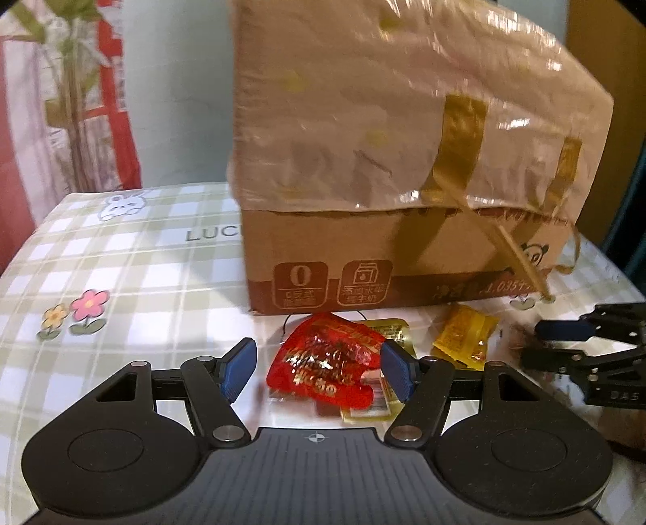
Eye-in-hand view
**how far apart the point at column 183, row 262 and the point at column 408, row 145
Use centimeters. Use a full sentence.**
The real-world distance between the point at column 183, row 262 and the point at column 408, row 145 is approximately 21.2 centimeters.

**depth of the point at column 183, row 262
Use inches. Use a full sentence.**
Seen from the camera, the point at column 183, row 262 lies at a depth of 10.1 inches.

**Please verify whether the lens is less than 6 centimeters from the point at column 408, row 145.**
Nope.

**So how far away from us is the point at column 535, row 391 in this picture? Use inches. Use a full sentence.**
Relative to the camera, the point at column 535, row 391 sits at a depth of 2.6 inches.

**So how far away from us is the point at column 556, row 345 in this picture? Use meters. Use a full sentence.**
Measured from the camera, the point at column 556, row 345 is 0.208 meters away.

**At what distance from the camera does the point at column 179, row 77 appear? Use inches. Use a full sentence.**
Measured from the camera, the point at column 179, row 77 is 32.8 inches away.

